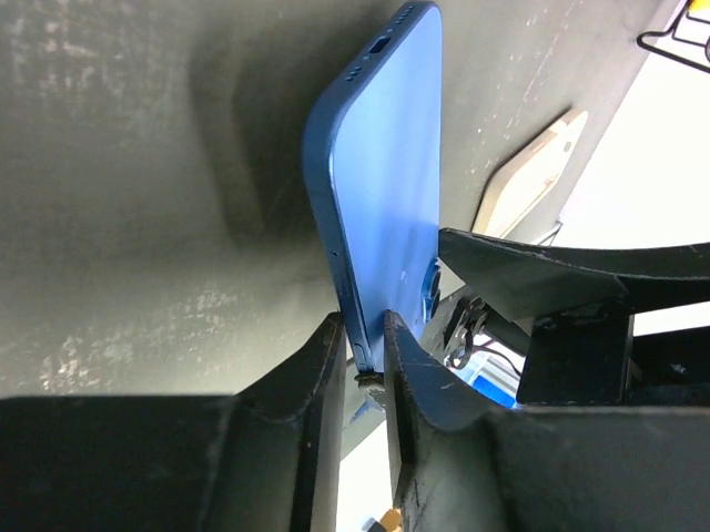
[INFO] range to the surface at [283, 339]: 7 inches
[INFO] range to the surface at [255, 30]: 4 inches
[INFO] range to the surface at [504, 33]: 7 inches
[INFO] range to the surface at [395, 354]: 4 inches
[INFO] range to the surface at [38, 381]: 4 inches
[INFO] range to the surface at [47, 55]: 3 inches
